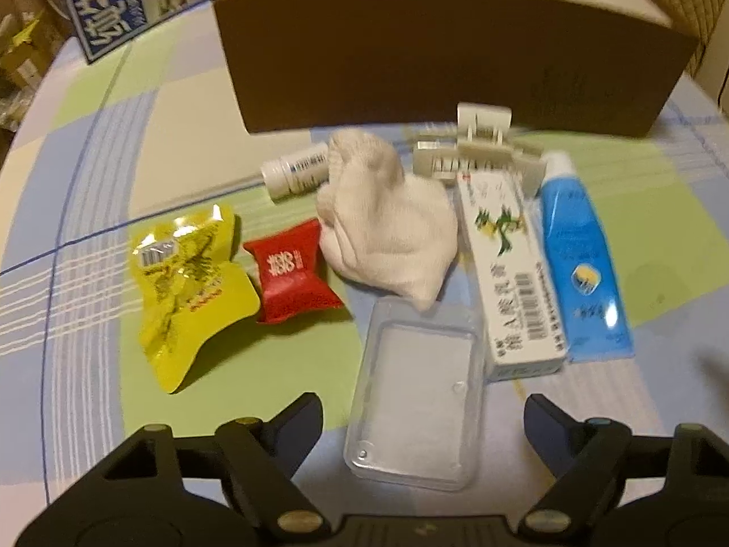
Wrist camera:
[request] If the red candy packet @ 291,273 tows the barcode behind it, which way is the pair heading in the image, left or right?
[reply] left
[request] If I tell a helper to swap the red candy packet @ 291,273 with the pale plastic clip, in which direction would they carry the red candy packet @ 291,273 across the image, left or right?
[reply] right
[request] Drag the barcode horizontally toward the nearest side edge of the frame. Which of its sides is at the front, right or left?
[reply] right
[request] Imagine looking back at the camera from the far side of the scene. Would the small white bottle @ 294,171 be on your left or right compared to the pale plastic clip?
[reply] right
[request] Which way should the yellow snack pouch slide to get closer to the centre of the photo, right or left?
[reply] right
